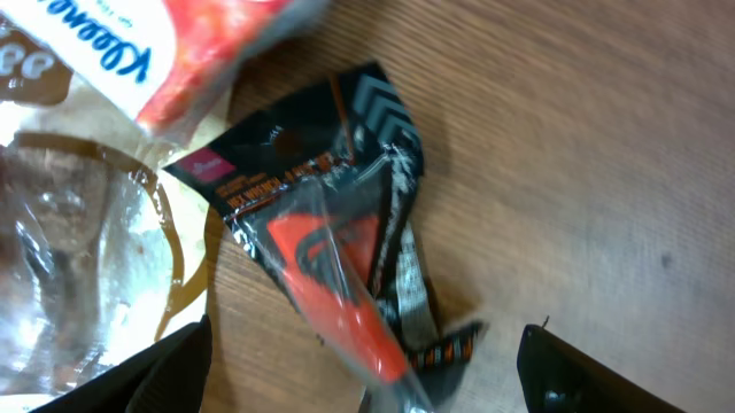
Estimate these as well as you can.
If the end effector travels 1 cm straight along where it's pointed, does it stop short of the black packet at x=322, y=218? Yes
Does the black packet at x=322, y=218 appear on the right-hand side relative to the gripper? No
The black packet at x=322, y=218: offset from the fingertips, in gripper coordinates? 1.2 cm left; 2.2 cm up; 2.7 cm forward
